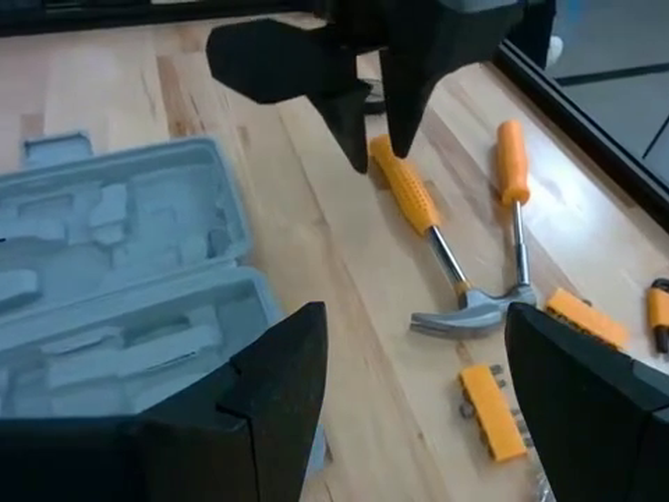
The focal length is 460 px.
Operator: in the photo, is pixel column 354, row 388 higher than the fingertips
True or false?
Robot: false
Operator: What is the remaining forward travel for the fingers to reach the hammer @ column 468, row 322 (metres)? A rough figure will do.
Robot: 0.14 m
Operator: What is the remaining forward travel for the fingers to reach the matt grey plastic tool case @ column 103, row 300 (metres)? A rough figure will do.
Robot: 0.13 m
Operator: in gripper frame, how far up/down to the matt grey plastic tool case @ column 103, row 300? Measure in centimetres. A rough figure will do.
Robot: 6 cm down
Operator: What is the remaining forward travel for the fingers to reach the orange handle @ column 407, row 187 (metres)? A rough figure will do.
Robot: 0.23 m
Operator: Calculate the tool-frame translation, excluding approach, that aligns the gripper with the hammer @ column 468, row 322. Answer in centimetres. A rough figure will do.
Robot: 4 cm to the right and 8 cm down
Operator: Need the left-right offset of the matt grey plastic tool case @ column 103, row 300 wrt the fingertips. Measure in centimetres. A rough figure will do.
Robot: 17 cm to the left
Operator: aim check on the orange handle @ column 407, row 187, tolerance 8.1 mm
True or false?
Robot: false
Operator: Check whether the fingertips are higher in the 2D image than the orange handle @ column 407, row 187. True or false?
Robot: false
